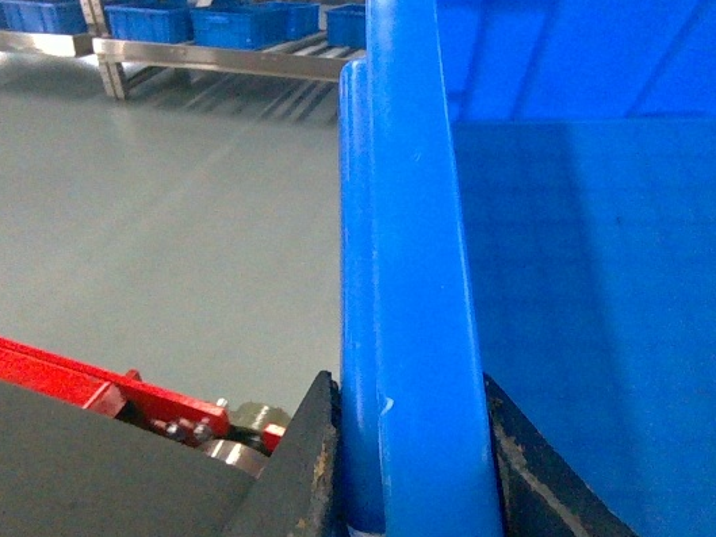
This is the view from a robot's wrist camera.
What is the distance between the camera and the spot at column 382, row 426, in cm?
About 7.5 cm
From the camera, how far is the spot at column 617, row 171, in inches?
About 11.2 in
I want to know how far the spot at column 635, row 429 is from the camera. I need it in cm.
About 23.4 cm
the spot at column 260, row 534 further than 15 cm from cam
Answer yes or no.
No
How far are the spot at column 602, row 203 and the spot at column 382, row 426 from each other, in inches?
About 9.6 in
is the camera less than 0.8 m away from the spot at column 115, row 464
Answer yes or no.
Yes
